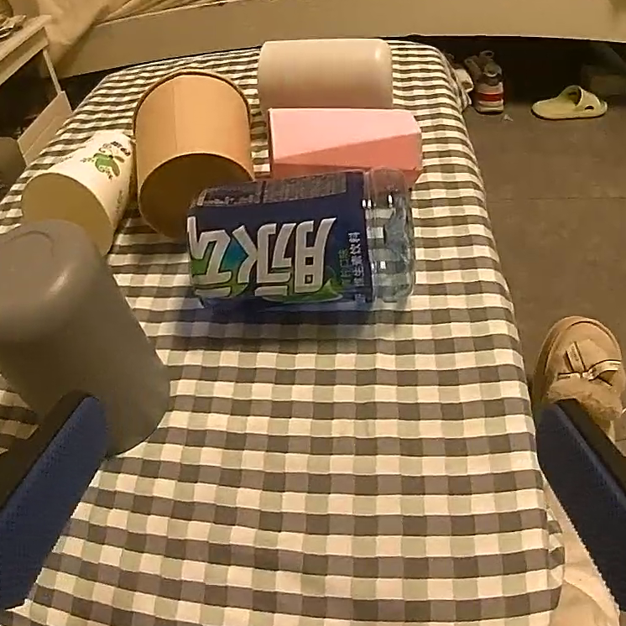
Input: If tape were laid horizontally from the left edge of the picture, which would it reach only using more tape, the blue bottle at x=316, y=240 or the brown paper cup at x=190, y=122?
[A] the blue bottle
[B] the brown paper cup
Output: A
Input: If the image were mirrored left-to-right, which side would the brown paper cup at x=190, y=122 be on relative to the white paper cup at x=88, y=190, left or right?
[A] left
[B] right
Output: A
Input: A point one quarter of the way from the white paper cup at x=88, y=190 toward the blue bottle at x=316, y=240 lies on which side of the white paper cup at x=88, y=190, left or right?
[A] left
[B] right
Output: B
